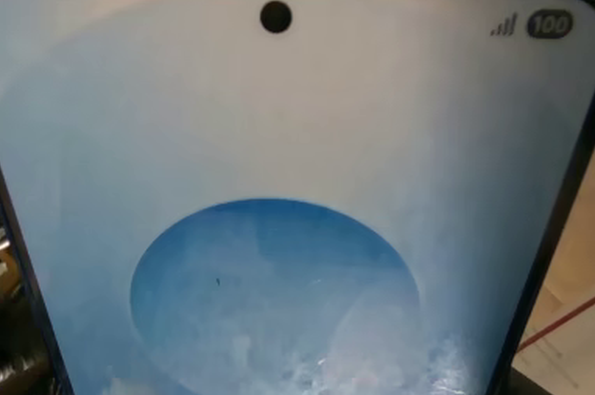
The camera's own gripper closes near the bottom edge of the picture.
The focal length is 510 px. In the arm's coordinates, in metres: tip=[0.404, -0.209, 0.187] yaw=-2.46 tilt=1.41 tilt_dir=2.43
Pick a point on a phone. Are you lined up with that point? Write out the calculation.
Phone: pixel (278, 288)
Spot straight below the gripper: (276, 389)
Error right in the picture ≈ 0.018 m
Error up in the picture ≈ 0.011 m
Picture right, in the arm's axes = (cos(yaw), sin(yaw)) = (cos(-2.46), sin(-2.46)) = (-0.777, -0.630)
Picture up, in the arm's axes = (-sin(yaw), cos(yaw)) = (0.630, -0.777)
Move = error right × picture right + error up × picture up = 0.018 × (-0.777, -0.630) + 0.011 × (0.630, -0.777) = (-0.007, -0.020) m
Target = tip + move = (0.404, -0.209) + (-0.007, -0.020) = (0.397, -0.229) m
Distance to move = √((-0.007)² + (-0.020)²) = 0.021 m
Lined up (within 0.02 m)? 0.021 ≥ 0.02, so no
